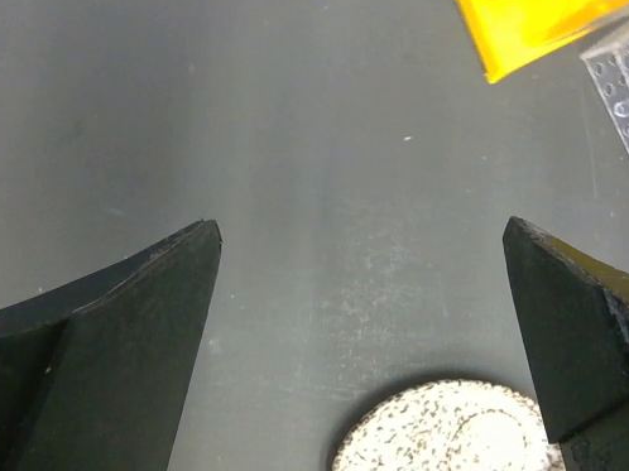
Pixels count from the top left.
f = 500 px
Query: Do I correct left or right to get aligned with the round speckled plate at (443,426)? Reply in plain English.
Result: The side of the gripper that the round speckled plate is on is the right.
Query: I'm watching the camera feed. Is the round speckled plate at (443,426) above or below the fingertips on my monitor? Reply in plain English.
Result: The round speckled plate at (443,426) appears below the fingertips in the photo.
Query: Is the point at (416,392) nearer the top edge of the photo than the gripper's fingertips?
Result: No.
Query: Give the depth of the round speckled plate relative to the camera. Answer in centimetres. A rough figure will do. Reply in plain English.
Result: The round speckled plate lies at roughly 33 centimeters from the camera.
